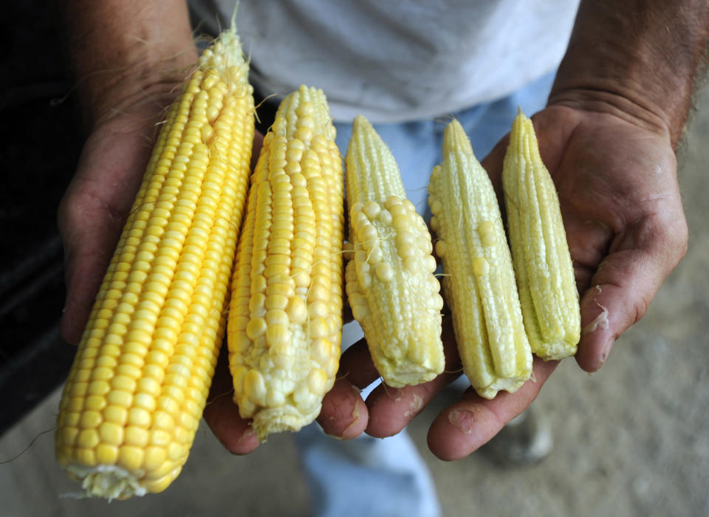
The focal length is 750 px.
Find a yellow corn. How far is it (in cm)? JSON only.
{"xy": [162, 292], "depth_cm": 31.0}
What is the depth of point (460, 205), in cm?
36.3
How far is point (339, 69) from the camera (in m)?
0.460
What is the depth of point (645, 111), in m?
0.429
